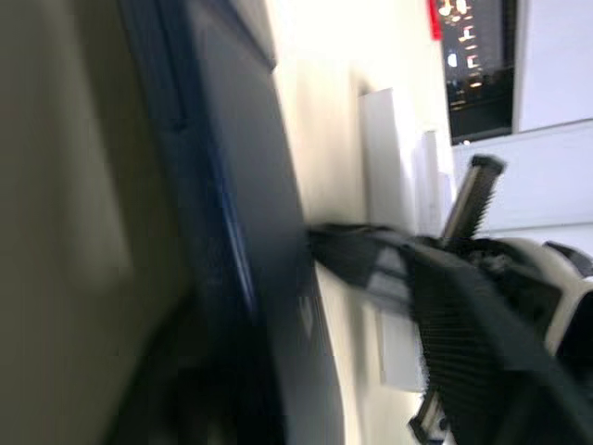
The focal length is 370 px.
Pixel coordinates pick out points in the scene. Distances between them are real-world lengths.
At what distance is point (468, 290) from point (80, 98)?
0.084 metres

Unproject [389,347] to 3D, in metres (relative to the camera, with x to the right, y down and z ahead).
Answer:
(0.054, 0.071, 0.209)

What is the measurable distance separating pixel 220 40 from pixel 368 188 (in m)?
0.159

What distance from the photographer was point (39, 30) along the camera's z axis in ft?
0.206

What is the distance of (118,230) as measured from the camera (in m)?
0.071

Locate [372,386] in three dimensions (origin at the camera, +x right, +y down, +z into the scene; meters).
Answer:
(0.041, 0.089, 0.199)

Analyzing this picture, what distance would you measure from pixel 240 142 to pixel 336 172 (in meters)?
0.112

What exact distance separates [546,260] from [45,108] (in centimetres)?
17.3

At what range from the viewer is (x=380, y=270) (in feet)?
0.423

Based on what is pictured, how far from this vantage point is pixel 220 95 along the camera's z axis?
0.063 m

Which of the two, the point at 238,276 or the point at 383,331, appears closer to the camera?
the point at 238,276

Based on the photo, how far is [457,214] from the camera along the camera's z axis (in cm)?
16.4

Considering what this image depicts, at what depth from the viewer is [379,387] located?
0.685 ft

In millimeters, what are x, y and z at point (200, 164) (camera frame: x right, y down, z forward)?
(-15, -9, 57)

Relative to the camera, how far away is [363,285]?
0.424 feet

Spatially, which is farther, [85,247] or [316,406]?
[316,406]

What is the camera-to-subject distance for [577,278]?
0.443ft

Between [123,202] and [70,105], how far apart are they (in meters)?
0.020

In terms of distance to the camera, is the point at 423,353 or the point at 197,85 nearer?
the point at 197,85

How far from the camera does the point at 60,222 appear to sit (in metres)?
0.063

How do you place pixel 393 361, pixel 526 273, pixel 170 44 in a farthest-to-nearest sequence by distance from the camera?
1. pixel 393 361
2. pixel 526 273
3. pixel 170 44

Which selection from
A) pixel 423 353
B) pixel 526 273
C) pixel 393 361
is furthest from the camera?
pixel 393 361

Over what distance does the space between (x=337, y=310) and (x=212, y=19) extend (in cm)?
12.9
